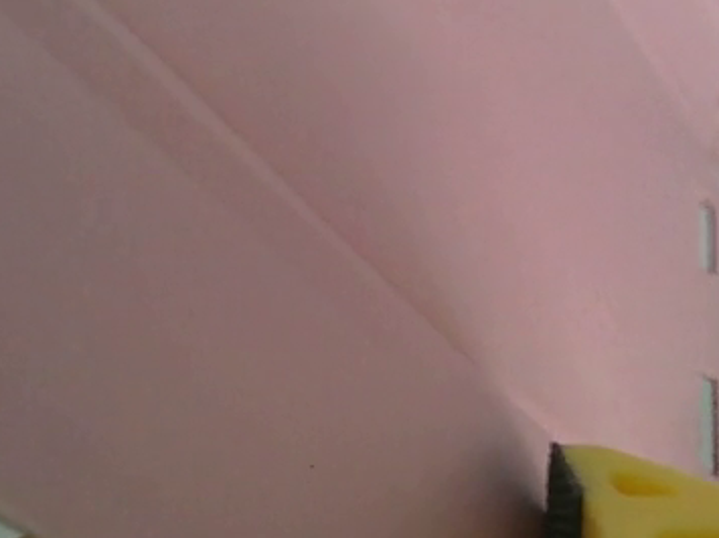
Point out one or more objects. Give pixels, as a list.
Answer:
- paper box [278,110]

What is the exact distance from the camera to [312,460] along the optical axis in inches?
2.93

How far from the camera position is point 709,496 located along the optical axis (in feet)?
0.248

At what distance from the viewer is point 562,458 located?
8.6cm

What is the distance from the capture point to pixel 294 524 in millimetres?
71
